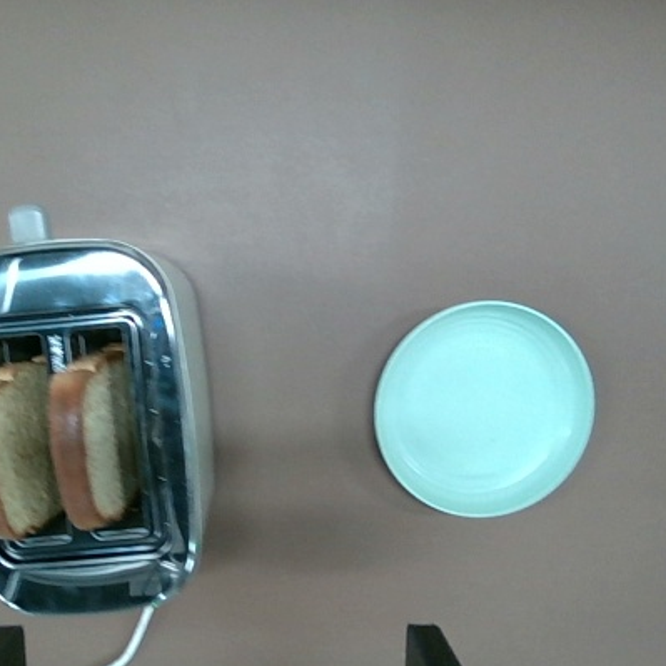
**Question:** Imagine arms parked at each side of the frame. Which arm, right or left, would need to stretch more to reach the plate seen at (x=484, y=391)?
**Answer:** left

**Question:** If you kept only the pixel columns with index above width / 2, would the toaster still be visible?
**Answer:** no

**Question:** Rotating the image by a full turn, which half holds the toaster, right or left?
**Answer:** left

